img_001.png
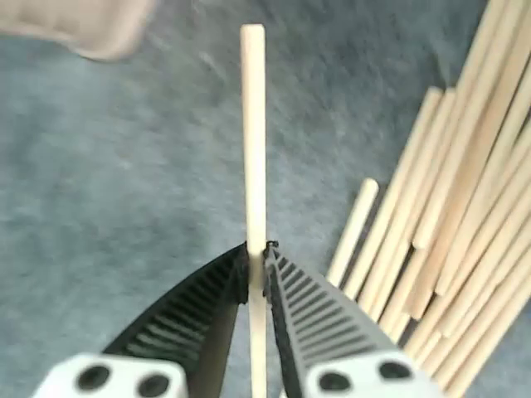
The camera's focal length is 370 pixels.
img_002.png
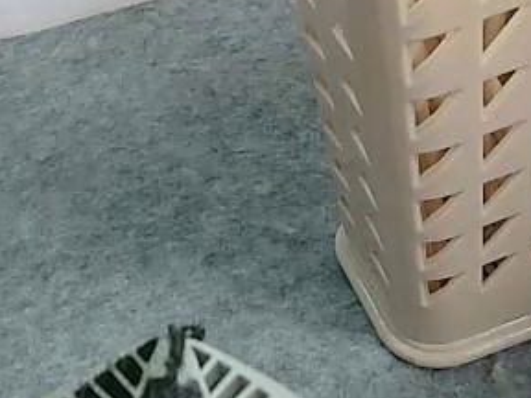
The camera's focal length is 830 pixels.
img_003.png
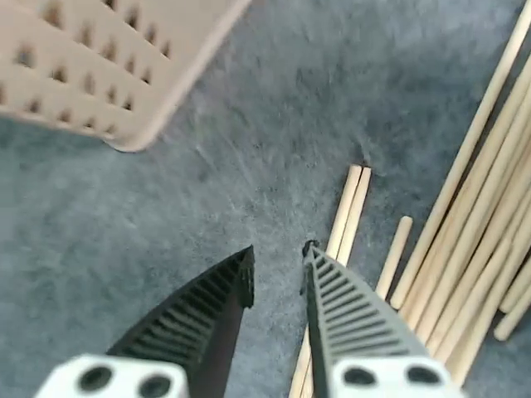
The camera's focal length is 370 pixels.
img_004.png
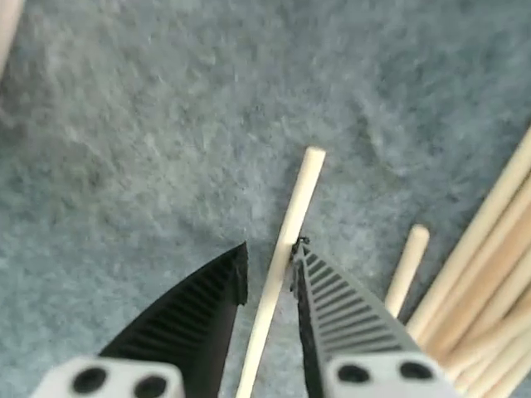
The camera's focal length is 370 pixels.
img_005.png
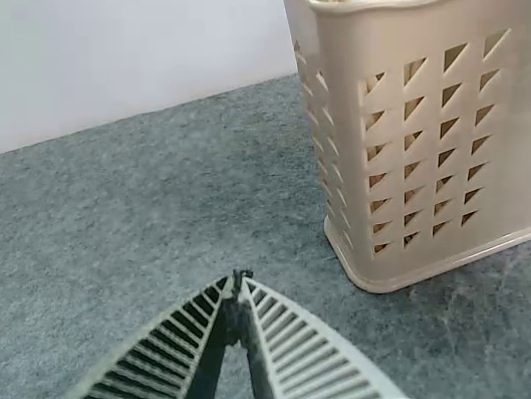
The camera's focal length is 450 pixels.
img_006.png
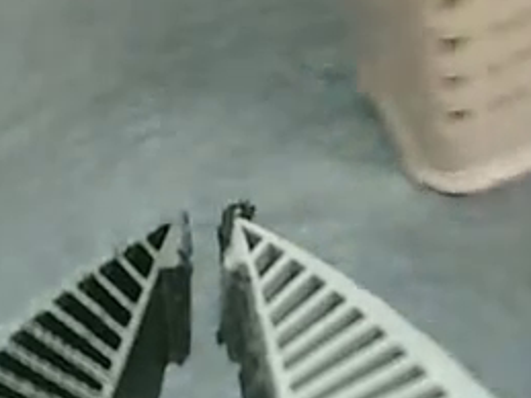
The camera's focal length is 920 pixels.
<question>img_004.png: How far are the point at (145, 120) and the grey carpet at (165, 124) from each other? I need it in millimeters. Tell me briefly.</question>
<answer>Straight line: 6 mm.</answer>
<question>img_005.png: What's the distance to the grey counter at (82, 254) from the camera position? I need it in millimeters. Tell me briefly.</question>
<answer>Estimated at 329 mm.</answer>
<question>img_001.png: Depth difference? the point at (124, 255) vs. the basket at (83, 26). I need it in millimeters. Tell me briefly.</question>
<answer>My estimate is 54 mm.</answer>
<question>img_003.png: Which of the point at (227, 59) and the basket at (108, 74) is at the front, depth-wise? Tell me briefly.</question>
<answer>Should be the basket at (108, 74).</answer>
